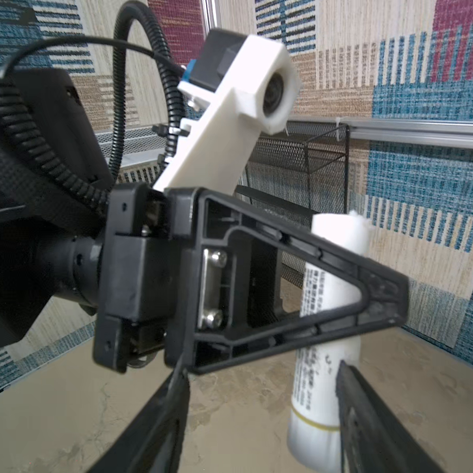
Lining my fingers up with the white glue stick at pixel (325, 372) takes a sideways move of 2.3 cm right.
